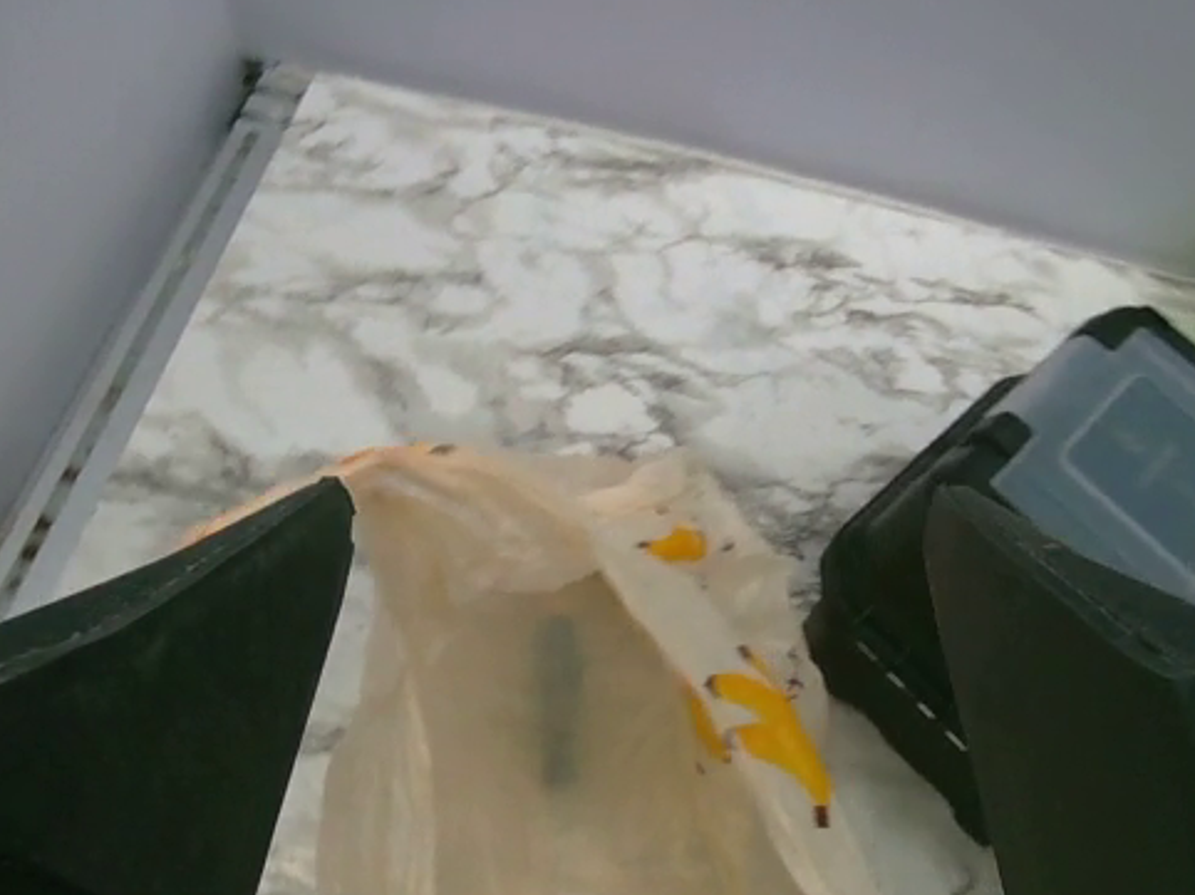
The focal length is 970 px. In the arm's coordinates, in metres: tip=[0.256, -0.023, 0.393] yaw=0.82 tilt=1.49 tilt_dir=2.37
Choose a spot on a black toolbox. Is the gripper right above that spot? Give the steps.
Black toolbox: at (1131, 452)
Where the gripper would land: (496, 860)
Gap right in the picture ≈ 0.247 m
Gap up in the picture ≈ 0.149 m
Picture right, in the arm's axes = (cos(yaw), sin(yaw)) = (cos(0.82), sin(0.82)) = (0.682, 0.731)
Picture up, in the arm's axes = (-sin(yaw), cos(yaw)) = (-0.731, 0.682)
Move = gap right × picture right + gap up × picture up = 0.247 × (0.682, 0.731) + 0.149 × (-0.731, 0.682) = (0.060, 0.282) m
New position = tip + move = (0.256, -0.023) + (0.060, 0.282) = (0.316, 0.259) m
Length of the move = √(0.060² + 0.282²) = 0.288 m
Lined up (within 0.02 m)? 0.288 ≥ 0.02, so no
